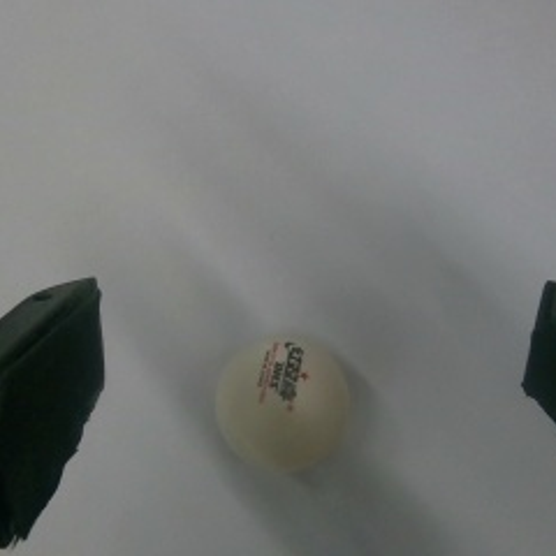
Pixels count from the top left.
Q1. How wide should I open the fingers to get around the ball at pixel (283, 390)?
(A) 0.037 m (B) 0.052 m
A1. A

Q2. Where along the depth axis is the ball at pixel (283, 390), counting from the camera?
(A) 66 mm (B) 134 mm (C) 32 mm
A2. B

